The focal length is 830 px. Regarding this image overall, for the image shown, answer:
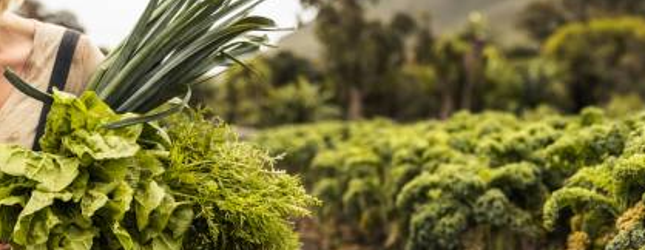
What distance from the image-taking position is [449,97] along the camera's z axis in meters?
28.3

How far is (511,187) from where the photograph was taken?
14.8ft

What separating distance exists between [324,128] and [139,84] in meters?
9.67

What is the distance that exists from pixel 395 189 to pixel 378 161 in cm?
96

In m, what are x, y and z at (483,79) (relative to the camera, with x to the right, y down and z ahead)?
(5.73, -1.62, 30.16)

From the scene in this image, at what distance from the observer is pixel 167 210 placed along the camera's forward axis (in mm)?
1955

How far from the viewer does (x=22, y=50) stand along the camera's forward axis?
232cm

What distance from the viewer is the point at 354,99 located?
91.8 feet

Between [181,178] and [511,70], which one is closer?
[181,178]

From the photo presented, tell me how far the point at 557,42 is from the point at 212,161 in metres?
38.7

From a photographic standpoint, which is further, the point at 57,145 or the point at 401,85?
the point at 401,85

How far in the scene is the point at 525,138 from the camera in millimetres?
4873

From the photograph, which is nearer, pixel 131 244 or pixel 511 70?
pixel 131 244

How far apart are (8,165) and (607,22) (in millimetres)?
42471

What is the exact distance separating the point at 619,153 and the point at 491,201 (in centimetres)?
66

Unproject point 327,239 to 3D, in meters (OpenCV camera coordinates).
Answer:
(0.05, 1.13, 8.19)

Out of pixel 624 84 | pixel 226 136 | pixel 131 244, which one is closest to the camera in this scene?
pixel 131 244

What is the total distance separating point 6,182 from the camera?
1.96 m

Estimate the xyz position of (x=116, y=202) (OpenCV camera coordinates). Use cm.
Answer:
(-48, 18, 192)

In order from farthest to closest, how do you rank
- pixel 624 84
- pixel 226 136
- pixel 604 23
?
pixel 604 23
pixel 624 84
pixel 226 136

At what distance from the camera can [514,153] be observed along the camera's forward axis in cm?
486

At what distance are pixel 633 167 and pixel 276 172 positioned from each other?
1.67 meters

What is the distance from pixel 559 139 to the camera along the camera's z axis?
4.37 meters
